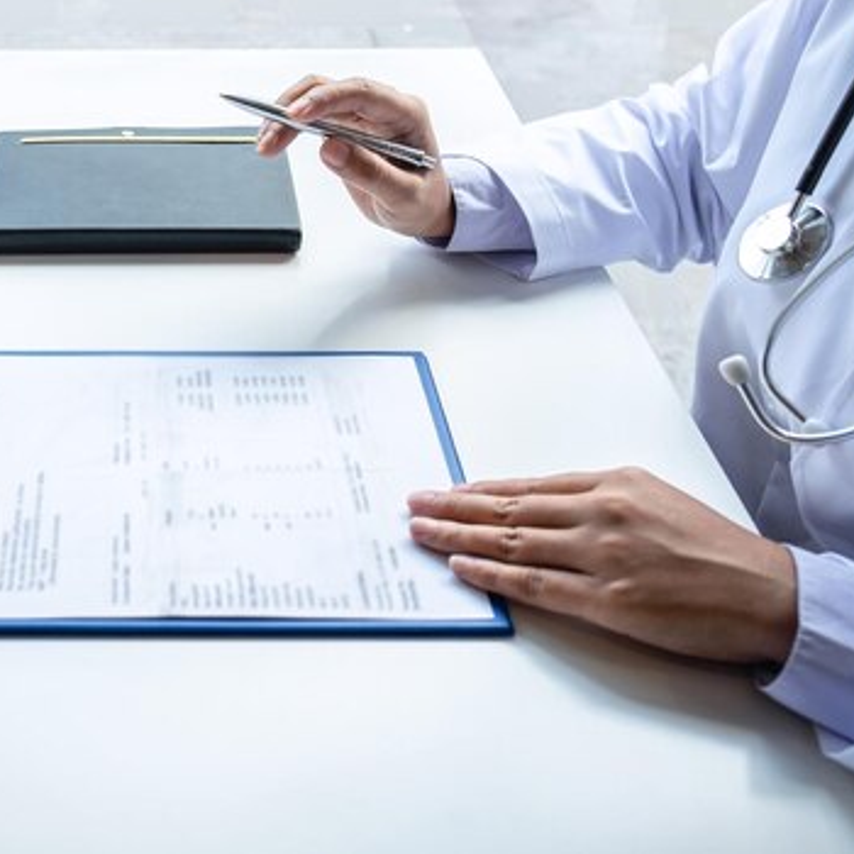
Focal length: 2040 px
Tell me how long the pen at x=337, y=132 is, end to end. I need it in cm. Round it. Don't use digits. thirteen centimetres
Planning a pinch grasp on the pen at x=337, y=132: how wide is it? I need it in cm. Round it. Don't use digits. one centimetre
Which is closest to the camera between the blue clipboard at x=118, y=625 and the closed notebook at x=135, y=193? the blue clipboard
